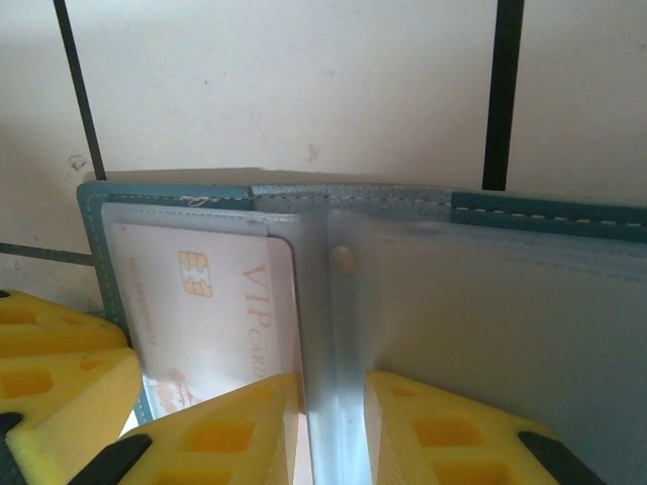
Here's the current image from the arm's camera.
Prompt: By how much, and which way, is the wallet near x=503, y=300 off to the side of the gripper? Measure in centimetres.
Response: 3.2 centimetres right.

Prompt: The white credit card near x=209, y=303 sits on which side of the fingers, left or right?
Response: Left.

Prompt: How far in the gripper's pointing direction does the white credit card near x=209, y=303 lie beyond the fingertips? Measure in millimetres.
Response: 16 millimetres.

